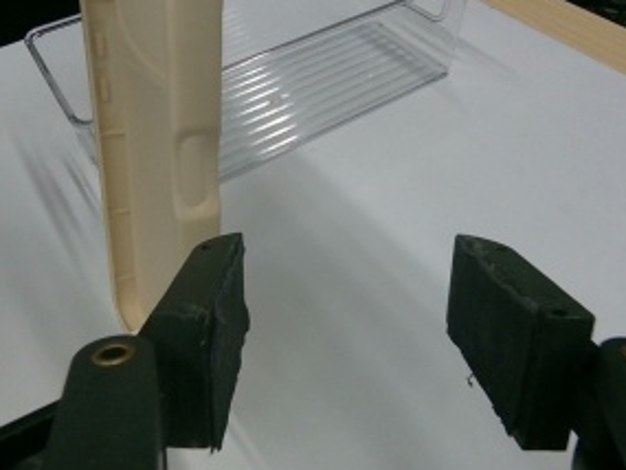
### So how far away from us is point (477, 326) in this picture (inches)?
3.5 in

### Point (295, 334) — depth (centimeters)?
22.8 cm

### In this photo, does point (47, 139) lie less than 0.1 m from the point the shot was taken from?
no

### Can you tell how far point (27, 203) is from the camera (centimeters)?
28.3 cm

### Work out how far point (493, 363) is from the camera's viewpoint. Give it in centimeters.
8.4 cm

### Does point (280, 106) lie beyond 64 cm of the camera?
no

